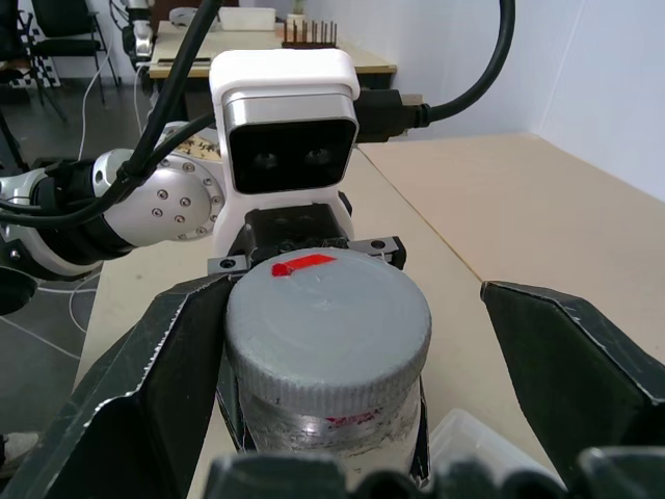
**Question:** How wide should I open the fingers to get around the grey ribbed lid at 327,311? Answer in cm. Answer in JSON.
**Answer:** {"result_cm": 4.3}

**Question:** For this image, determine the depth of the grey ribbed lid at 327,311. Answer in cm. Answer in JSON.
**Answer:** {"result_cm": 9.2}

